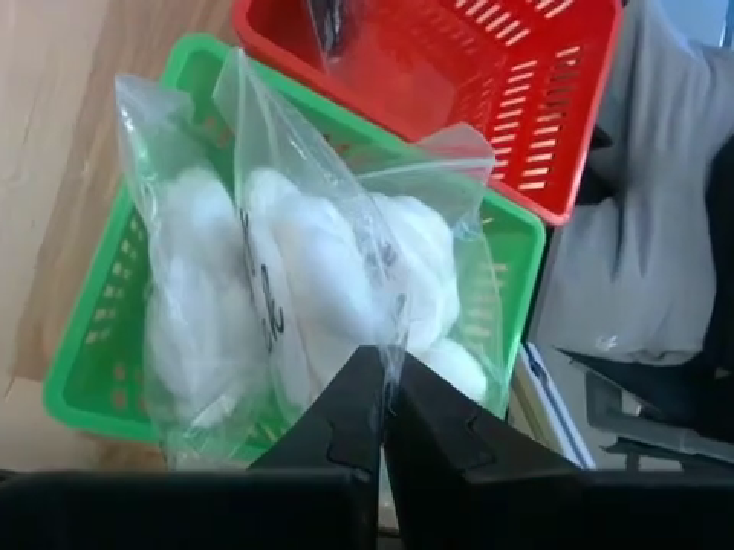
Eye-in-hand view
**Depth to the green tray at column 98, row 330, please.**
12.7 centimetres

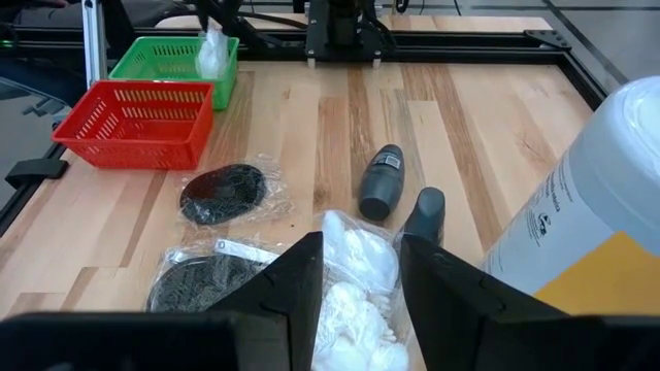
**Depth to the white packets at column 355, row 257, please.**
27.5 centimetres

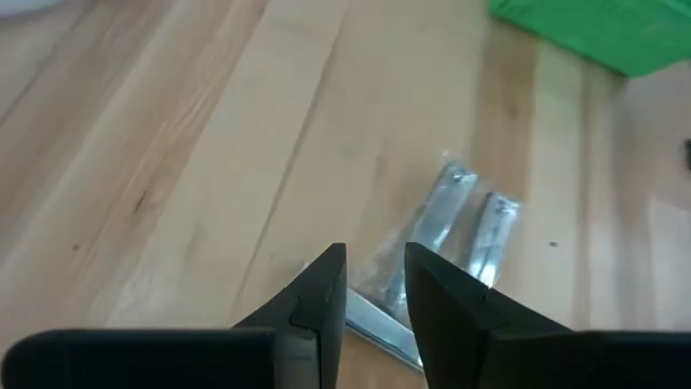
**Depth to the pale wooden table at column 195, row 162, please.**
16.4 centimetres

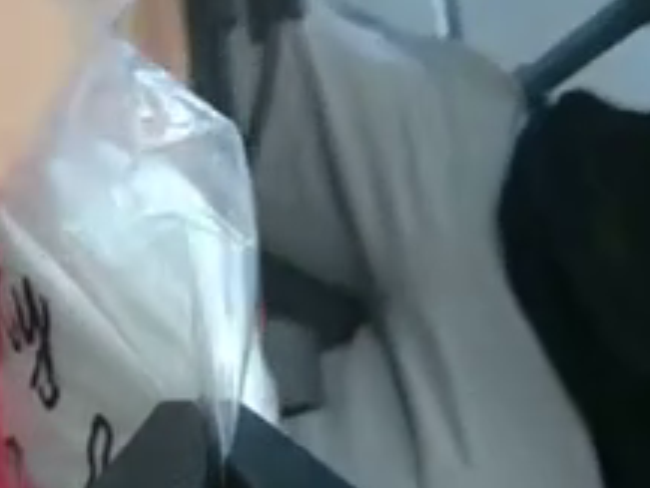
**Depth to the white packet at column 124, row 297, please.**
11.0 centimetres

